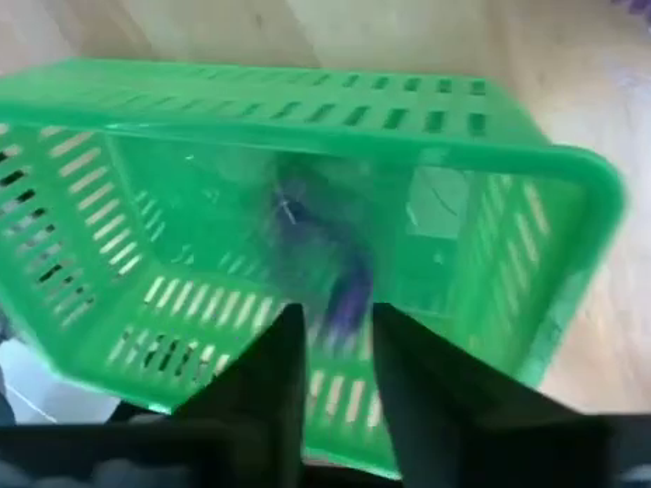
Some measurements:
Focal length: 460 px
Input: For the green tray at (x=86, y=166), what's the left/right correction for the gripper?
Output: The side-to-side move that centers the gripper on the green tray is 3.2 inches to the left.
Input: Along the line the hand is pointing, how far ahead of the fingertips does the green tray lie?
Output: The gripper's remaining advance to be level with the green tray is 2.0 inches.
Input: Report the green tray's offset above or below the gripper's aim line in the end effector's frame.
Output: In the tool frame, the up-or-down offset from the tool line to the green tray is 1.2 inches up.
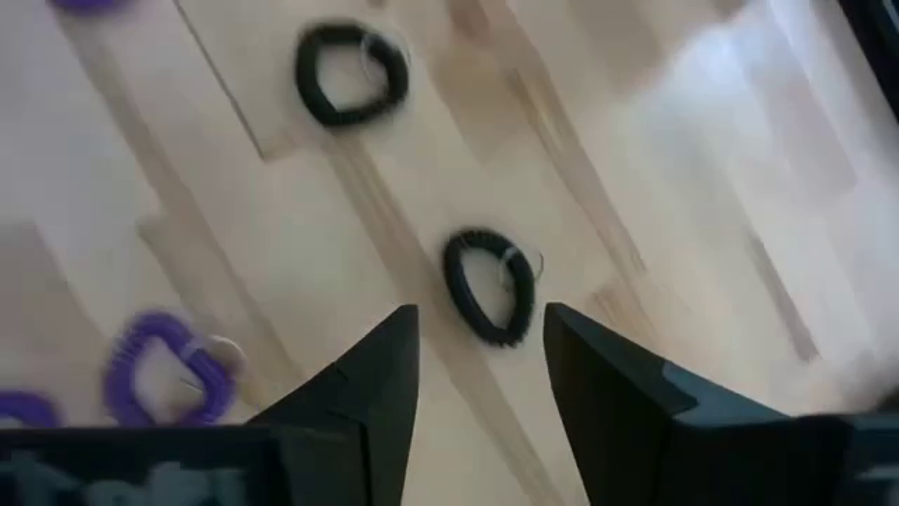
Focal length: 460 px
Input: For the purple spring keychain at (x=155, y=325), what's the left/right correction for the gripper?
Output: The side-to-side move that centers the gripper on the purple spring keychain at (x=155, y=325) is 5.1 inches to the left.
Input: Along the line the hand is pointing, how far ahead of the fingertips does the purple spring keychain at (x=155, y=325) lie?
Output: The gripper's remaining advance to be level with the purple spring keychain at (x=155, y=325) is 2.6 inches.
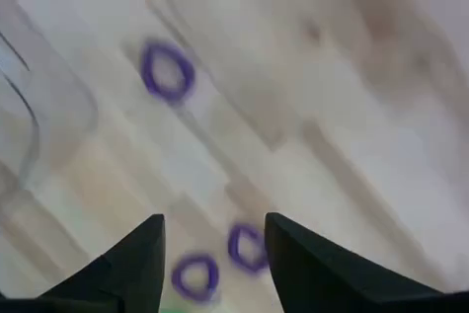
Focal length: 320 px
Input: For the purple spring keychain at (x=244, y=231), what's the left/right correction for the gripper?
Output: The side-to-side move that centers the gripper on the purple spring keychain at (x=244, y=231) is 1.6 inches to the right.
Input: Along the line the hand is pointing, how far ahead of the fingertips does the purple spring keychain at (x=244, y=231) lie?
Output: The gripper's remaining advance to be level with the purple spring keychain at (x=244, y=231) is 6.8 inches.
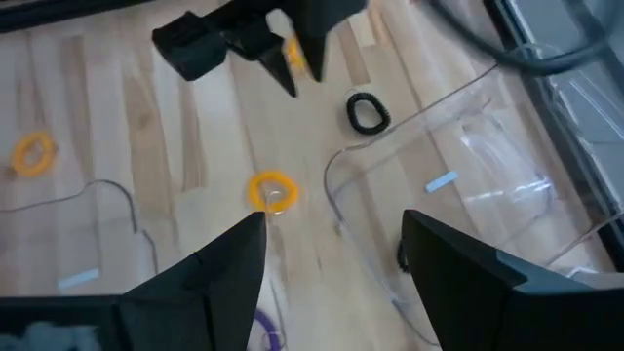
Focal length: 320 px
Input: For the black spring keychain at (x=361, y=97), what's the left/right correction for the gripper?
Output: The side-to-side move that centers the gripper on the black spring keychain at (x=361, y=97) is 2.0 inches to the right.
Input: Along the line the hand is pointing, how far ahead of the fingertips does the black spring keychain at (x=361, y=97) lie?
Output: The gripper's remaining advance to be level with the black spring keychain at (x=361, y=97) is 11.8 inches.
